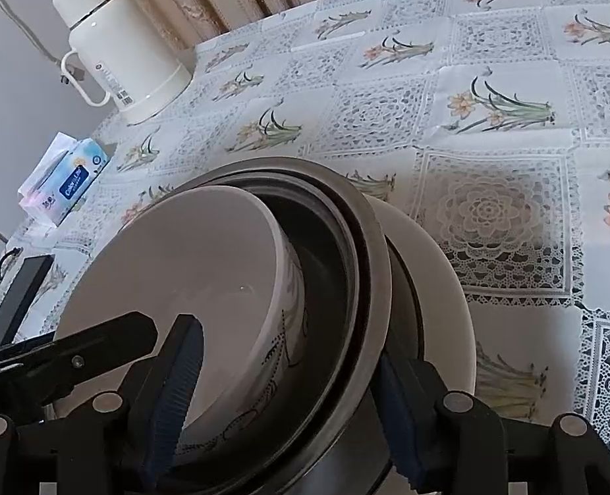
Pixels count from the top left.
The picture puts the cream thermos at (110, 59) at a depth of 47.5cm.
The distance between the lens and the wide white bowl at (440, 296) is 14.4cm.
The range offset of the tissue box at (68, 184) beyond pixel (412, 311) is 33.0cm.
